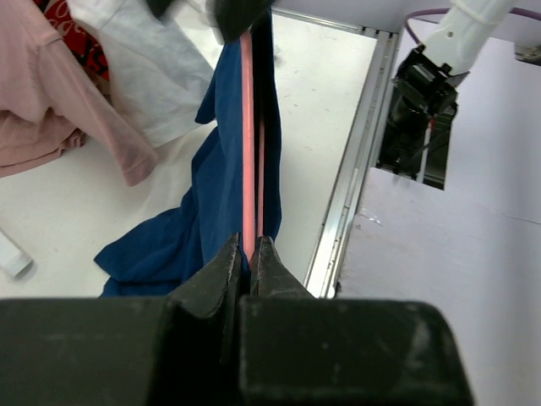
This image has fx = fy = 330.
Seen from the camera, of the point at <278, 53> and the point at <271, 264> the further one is the point at <278, 53>.
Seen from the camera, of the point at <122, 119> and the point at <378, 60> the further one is the point at <378, 60>.
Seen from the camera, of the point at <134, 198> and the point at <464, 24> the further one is the point at <134, 198>.
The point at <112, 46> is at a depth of 14.3in.
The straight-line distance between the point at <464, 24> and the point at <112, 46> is 16.3in.
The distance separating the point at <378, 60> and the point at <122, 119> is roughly 20.1in.
